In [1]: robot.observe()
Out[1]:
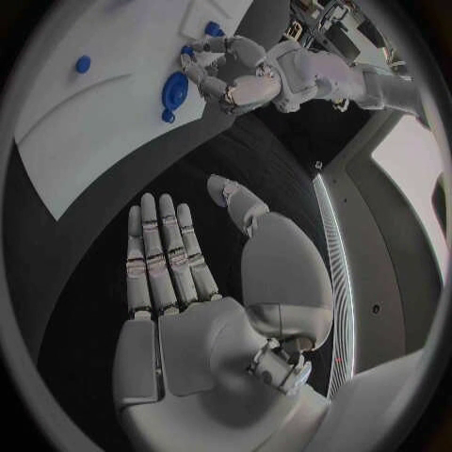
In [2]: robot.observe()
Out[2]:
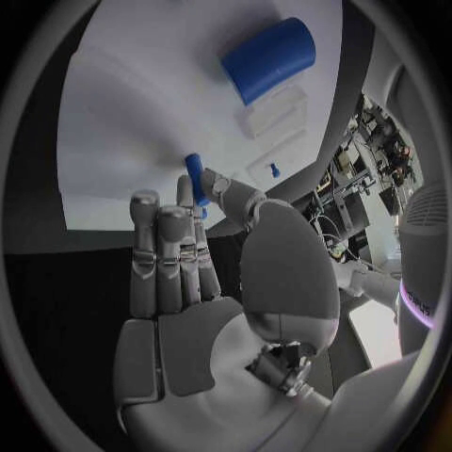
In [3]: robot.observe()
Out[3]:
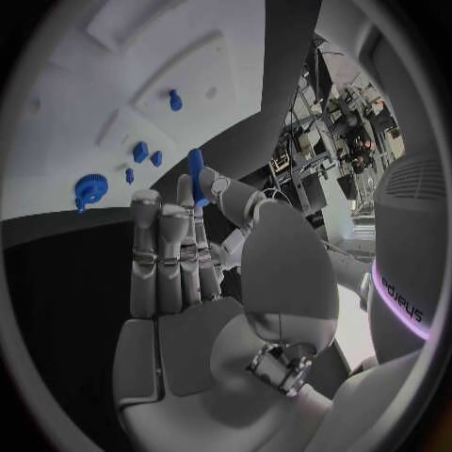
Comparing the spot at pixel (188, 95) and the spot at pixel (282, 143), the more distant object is the spot at pixel (282, 143).
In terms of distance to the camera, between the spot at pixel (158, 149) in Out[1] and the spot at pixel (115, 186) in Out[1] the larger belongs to the spot at pixel (158, 149) in Out[1].
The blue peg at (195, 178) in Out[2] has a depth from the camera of 11.8 centimetres.
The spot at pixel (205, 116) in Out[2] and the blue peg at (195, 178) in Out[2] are 4.9 centimetres apart.
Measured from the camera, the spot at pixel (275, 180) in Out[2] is 29.1 centimetres away.
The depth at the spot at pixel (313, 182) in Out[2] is 46.1 centimetres.
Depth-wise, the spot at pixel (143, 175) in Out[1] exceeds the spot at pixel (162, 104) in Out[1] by 8.0 centimetres.
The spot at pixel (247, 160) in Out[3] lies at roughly 46.8 centimetres from the camera.
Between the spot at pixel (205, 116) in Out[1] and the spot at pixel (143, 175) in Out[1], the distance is 25.2 centimetres.
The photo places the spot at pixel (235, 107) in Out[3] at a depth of 18.2 centimetres.
